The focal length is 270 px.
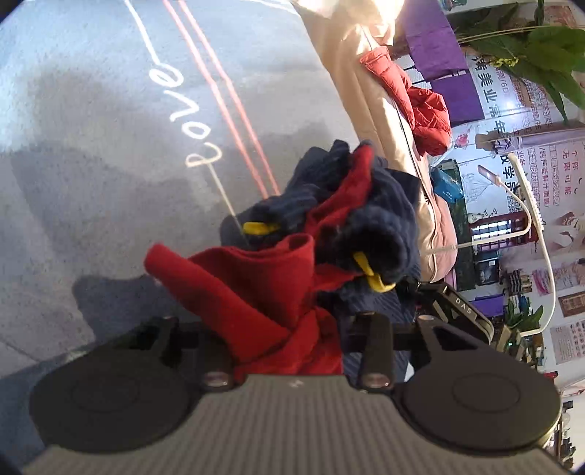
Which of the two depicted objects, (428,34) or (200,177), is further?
(428,34)

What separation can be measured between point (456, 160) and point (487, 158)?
1.675 ft

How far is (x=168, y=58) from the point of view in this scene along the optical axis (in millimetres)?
112

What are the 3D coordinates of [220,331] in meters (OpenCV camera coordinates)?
(-0.024, 0.028, 0.078)

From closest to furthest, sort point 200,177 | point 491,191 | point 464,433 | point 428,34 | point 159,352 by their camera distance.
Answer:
point 464,433 < point 159,352 < point 200,177 < point 428,34 < point 491,191

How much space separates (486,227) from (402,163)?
369.5cm

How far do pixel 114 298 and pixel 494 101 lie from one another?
13.334ft

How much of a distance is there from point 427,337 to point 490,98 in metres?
3.976

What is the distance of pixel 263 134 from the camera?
0.569 feet

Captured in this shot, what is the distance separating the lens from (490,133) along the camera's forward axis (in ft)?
9.195

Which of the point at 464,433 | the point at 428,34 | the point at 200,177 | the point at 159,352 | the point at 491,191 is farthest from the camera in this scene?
the point at 491,191

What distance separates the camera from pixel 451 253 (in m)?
1.157

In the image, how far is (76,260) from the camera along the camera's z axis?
0.076 meters

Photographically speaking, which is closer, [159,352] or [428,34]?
[159,352]

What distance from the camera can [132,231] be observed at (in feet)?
0.320

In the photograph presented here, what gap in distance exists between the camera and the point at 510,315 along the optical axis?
2798 mm

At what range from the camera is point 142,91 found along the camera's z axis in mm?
101

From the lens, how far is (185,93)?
0.122m

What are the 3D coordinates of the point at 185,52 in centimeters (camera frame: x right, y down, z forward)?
(-6.5, -11.0, 12.1)

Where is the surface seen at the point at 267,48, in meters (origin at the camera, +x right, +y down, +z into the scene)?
(-0.025, -0.162, 0.186)

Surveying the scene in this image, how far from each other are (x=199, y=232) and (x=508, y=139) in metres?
4.174

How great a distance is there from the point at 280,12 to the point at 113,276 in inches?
11.35
